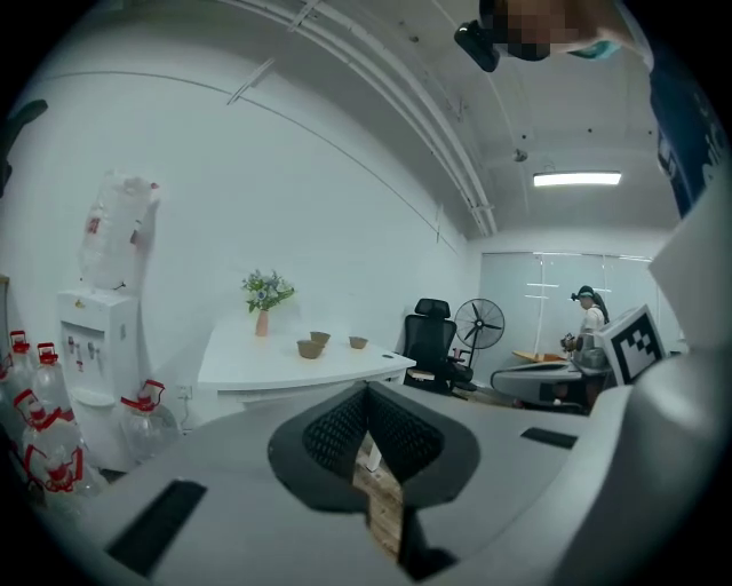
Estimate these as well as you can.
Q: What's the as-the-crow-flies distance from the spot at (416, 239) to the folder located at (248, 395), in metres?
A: I can't tell, because I don't see any folder.
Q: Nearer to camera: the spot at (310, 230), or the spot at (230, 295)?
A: the spot at (230, 295)
